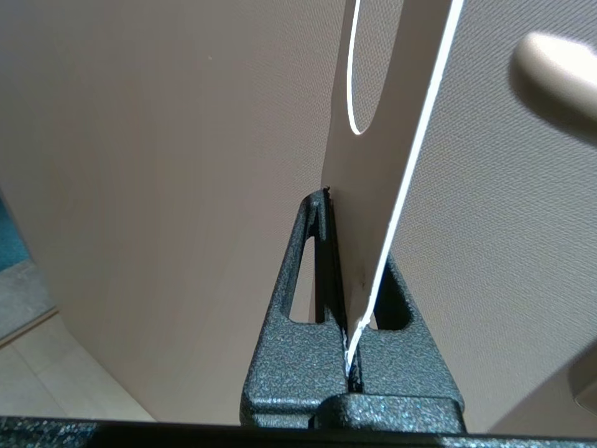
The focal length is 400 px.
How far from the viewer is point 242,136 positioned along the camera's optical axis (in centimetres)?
28.4

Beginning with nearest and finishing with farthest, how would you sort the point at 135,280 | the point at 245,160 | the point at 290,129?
the point at 290,129 → the point at 245,160 → the point at 135,280

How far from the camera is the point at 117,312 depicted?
70.0 centimetres

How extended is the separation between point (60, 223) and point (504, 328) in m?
0.658

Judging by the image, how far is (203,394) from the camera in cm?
62.7

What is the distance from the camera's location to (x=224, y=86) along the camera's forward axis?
269 millimetres

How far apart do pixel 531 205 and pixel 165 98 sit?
0.862 ft

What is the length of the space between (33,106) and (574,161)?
1.802ft

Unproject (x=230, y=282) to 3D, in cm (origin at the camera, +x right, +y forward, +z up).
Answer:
(-6.8, 39.8, -5.8)

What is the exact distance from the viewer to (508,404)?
25.5cm

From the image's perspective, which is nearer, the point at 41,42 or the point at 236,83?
the point at 236,83

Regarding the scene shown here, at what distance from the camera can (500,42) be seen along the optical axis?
163 millimetres

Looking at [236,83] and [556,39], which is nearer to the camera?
[556,39]

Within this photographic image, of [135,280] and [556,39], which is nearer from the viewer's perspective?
[556,39]

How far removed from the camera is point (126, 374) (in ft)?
2.973

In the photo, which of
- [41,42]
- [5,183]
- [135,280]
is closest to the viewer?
[41,42]

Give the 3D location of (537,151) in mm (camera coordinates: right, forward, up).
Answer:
(103, 174, 31)

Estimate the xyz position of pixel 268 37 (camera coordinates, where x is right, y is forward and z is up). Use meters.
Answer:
(-0.017, 0.228, 0.106)

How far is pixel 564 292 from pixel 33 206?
0.780 metres

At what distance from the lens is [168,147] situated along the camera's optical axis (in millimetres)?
346

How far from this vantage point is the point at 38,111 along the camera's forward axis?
0.482 metres

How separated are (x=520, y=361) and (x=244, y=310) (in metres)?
0.254

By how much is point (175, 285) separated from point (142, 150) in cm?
18.0
